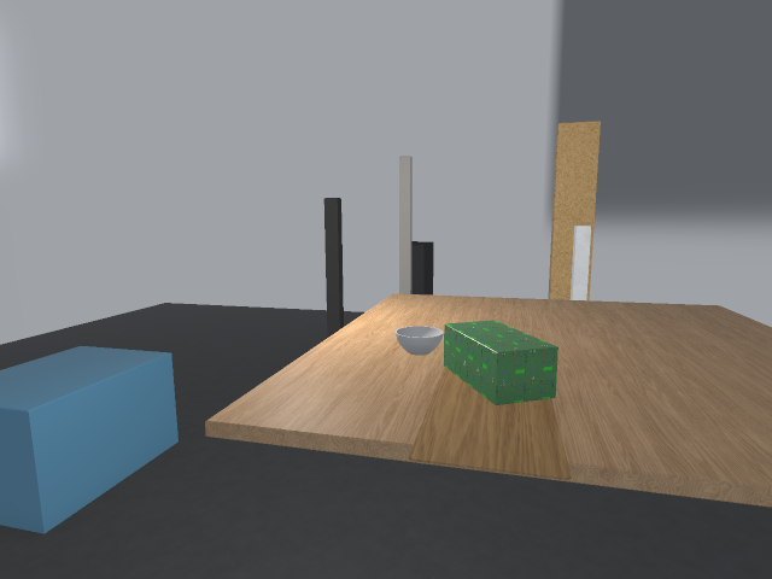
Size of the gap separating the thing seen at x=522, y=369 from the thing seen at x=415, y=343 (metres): 0.066
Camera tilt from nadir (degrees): 81
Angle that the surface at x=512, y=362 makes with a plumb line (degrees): 0
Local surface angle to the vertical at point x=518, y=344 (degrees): 89
